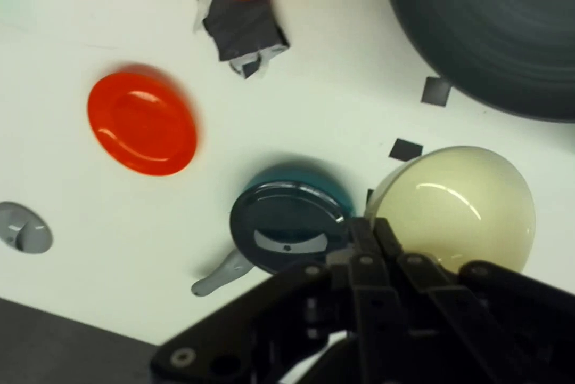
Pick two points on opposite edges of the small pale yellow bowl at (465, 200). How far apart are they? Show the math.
Physical size: about 7.4 cm
Edge pixels: (388, 175), (534, 238)
Size in pixels = sqrt((534 - 388)^2 + (238 - 175)^2) = 159 px
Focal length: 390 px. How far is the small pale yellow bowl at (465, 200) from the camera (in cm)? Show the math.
Depth = focal length * physical size / size in pixels = 390 * 7.4 / 159 = 18.2 cm
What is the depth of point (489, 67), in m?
0.250
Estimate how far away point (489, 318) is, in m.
0.092
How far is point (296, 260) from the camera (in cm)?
36.0
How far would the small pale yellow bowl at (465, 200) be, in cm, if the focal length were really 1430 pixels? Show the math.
Depth = focal length * physical size / size in pixels = 1430 * 7.4 / 159 = 66.6 cm
